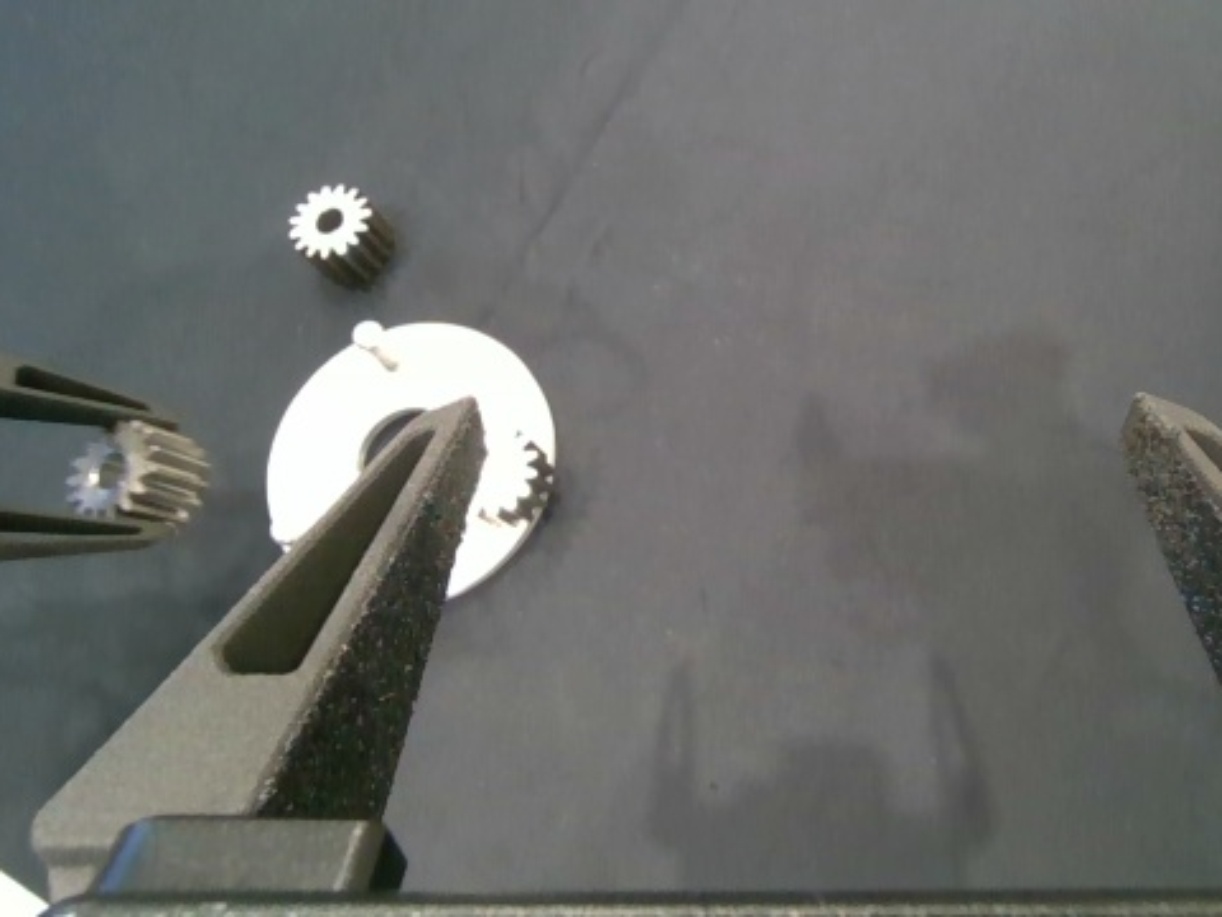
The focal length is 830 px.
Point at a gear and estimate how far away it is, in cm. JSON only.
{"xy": [344, 240], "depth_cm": 41.2}
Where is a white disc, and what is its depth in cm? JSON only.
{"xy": [451, 365], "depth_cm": 40.0}
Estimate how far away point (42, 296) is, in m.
0.453
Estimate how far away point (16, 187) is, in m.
0.480
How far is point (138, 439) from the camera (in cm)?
32.5
